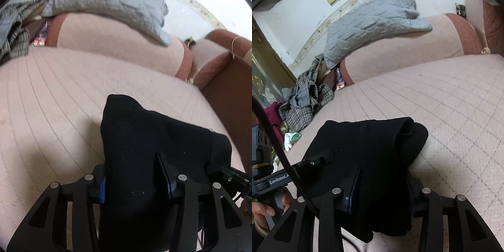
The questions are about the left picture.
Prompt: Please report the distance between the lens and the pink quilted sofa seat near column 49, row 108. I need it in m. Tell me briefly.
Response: Roughly 0.186 metres from the viewpoint.

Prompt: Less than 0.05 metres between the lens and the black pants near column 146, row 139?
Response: Nope.

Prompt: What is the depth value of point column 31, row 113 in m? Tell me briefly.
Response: About 0.165 metres.

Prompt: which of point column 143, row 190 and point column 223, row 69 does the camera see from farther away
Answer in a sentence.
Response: My answer is point column 223, row 69.

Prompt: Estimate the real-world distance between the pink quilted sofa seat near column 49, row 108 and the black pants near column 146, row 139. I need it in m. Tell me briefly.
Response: Around 0.181 metres, point to point.

